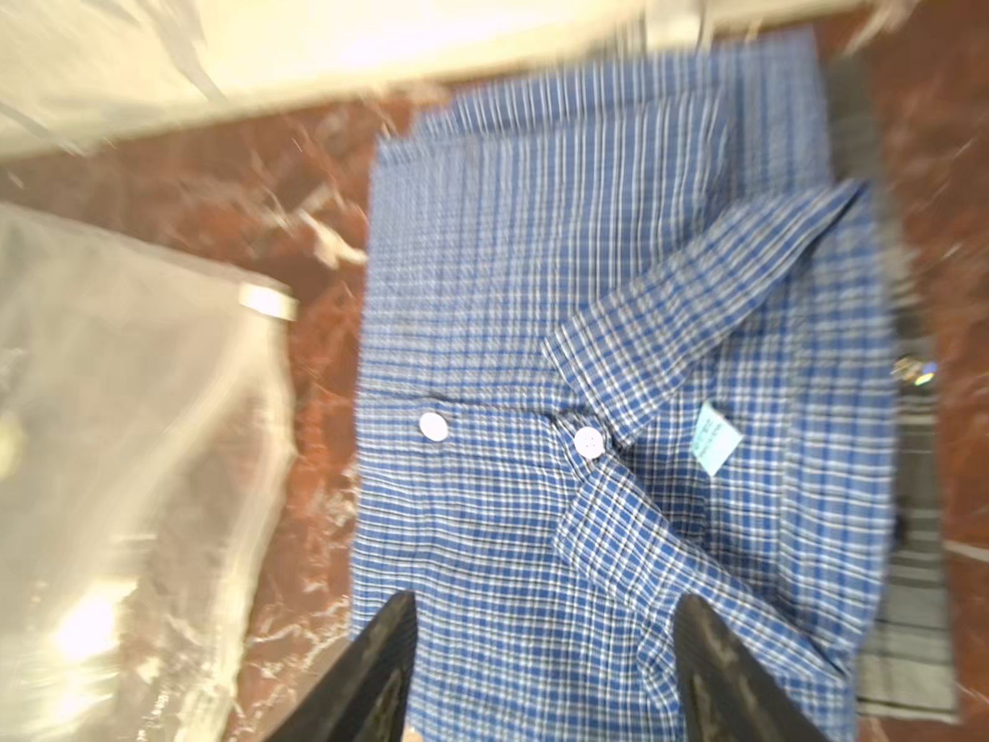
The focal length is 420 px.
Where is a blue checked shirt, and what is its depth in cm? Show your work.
Position in the image: (623, 253)
Edge pixels: (359, 388), (892, 386)
Size in pixels = √((892 − 359)² + (388 − 386)²) = 533 px
Actual size ≈ 23.1 cm
Distance from the camera = focal length × actual size ÷ size in pixels = 420 × 23.1 ÷ 533 = 18.2 cm
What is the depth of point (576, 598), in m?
0.19
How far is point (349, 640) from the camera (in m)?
0.25
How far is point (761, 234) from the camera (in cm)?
15.7
